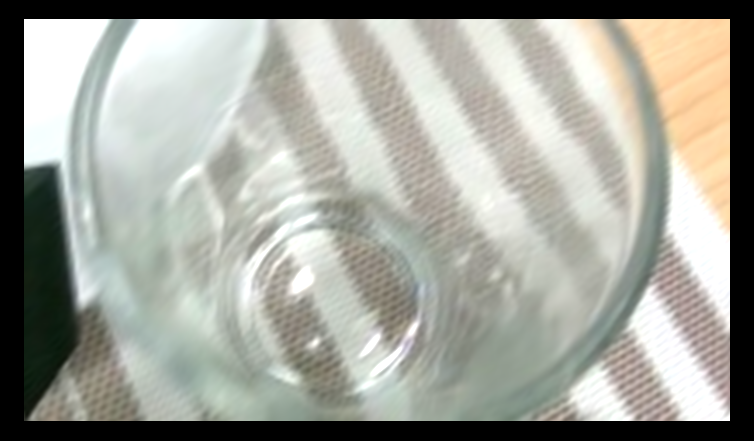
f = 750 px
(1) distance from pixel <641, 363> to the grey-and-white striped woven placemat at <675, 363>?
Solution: 0.4 inches.
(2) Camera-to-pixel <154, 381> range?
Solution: 6.9 inches.
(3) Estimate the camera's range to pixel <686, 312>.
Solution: 7.5 inches.
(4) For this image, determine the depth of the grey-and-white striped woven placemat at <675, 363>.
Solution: 7.4 inches.
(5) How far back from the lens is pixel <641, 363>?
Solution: 7.4 inches.
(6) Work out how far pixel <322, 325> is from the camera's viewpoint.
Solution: 7.1 inches.
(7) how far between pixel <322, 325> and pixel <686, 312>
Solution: 3.6 inches.
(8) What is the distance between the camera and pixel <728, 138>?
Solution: 8.1 inches.
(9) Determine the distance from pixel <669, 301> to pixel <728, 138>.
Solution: 2.0 inches.
